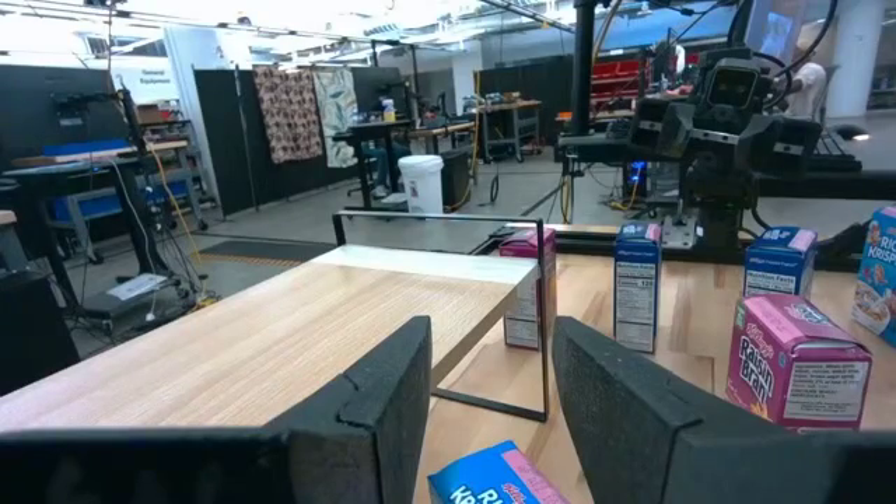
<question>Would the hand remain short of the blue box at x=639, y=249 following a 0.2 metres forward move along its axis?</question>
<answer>yes</answer>
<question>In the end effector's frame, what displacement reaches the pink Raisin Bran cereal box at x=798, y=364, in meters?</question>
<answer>right: 0.180, down: 0.085 and forward: 0.115</answer>
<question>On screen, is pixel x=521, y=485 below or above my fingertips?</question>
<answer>below</answer>
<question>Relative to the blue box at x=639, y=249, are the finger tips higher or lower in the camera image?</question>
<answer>lower</answer>
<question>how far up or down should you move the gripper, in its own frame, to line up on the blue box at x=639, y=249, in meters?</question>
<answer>down: 0.091</answer>
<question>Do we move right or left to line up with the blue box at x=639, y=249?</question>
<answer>right</answer>
